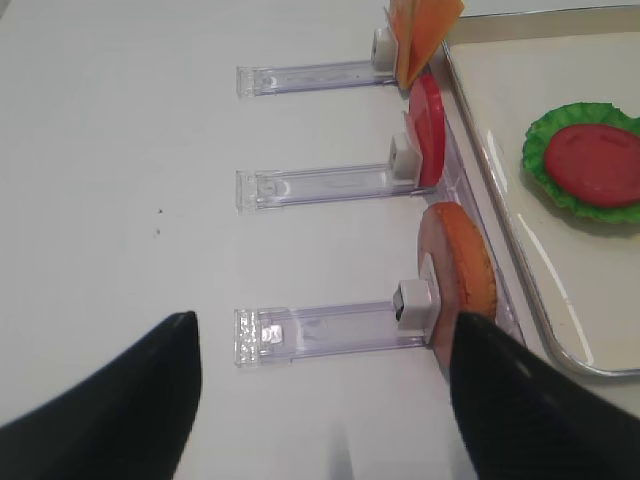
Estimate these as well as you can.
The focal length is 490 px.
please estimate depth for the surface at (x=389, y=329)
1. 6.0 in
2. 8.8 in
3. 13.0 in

3.

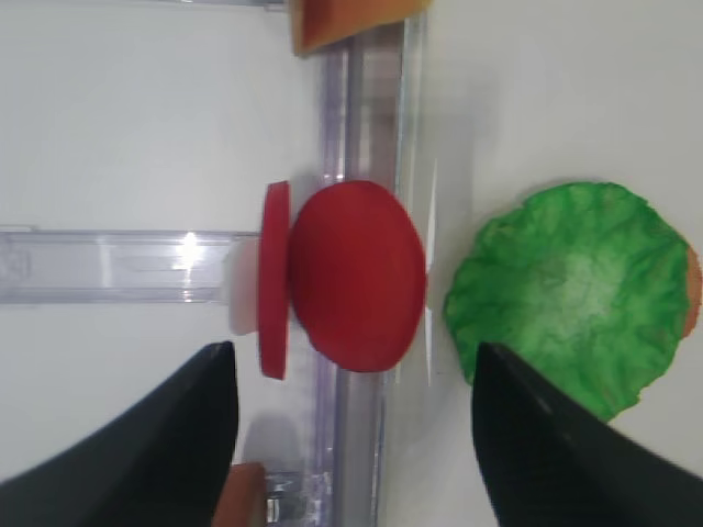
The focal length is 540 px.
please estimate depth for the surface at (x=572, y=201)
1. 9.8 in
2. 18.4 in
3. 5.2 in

1.

